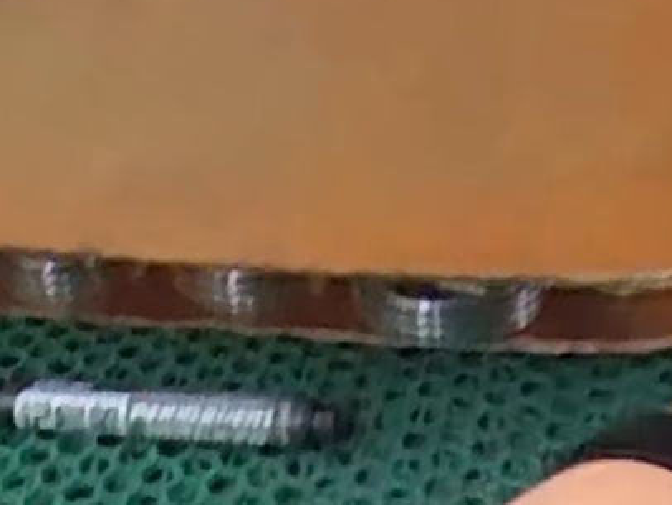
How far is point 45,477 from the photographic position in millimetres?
379

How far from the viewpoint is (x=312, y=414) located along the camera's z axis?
0.373 m

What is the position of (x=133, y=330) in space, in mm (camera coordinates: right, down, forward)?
(-70, 27, 429)

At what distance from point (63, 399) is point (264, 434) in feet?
0.208

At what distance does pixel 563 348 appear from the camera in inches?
15.79

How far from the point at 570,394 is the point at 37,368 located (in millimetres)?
176

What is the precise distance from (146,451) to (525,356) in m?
0.123

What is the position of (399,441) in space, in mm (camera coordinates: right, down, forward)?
(19, 57, 383)

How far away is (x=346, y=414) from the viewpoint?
39.0cm

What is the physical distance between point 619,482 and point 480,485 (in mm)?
153

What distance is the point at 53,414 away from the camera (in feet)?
1.261

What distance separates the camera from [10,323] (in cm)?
44.0

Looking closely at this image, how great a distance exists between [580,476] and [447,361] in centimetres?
18.5

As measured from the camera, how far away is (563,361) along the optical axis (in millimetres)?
400

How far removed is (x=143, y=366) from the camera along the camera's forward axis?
1.371 ft

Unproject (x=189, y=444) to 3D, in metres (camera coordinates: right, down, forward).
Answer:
(-0.045, 0.059, 0.382)

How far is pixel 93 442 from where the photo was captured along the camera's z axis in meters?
0.386
